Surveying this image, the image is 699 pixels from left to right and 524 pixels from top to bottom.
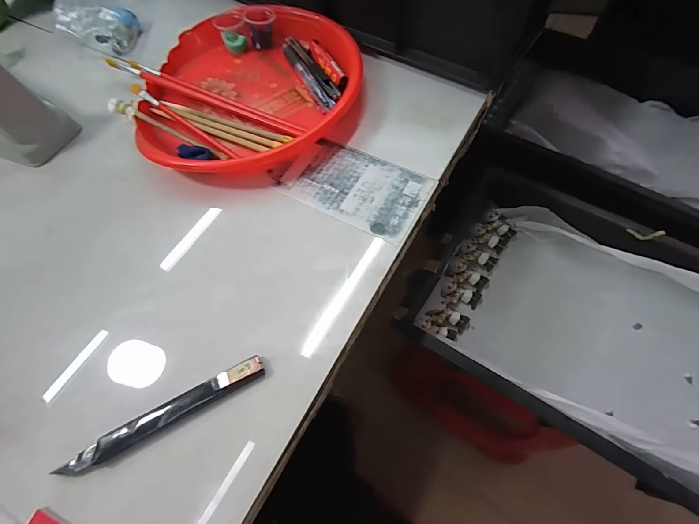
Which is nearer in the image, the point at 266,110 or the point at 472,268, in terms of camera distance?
the point at 266,110

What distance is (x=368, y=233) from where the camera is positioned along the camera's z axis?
0.30m

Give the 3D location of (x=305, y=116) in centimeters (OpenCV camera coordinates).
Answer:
(-4.7, -15.8, 36.8)

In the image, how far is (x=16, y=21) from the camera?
1.650 feet

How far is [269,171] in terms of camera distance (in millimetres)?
342

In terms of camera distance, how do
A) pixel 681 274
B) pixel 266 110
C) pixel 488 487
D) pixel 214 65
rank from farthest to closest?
pixel 488 487 → pixel 681 274 → pixel 214 65 → pixel 266 110

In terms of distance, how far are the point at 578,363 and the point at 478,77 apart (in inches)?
16.16

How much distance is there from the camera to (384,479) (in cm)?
83.0

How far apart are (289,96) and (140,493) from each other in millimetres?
375

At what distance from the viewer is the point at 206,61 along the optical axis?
0.41 metres

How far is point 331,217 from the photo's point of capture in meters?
0.32

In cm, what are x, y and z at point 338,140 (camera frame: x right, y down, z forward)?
(-1.2, -12.6, 35.3)

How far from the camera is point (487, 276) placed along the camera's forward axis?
21.65 inches

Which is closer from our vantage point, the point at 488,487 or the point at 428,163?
the point at 428,163

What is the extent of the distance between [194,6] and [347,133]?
0.37 meters

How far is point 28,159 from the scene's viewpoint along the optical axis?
0.36 metres

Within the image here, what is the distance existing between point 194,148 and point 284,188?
0.323 feet

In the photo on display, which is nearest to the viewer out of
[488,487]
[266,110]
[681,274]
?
[266,110]

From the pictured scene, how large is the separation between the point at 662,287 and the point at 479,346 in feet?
0.84

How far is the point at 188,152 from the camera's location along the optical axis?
334mm

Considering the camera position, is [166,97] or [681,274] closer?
[166,97]

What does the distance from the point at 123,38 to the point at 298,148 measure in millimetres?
310

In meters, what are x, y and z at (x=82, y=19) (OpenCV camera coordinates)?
(-0.344, -0.312, 0.434)
